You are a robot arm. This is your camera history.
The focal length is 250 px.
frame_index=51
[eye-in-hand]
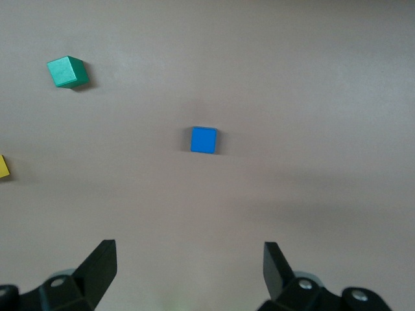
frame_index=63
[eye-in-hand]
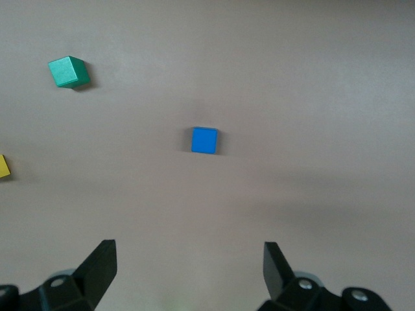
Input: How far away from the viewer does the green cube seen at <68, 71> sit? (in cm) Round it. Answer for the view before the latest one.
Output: 49
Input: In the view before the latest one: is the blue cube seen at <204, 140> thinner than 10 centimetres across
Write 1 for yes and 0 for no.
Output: 1
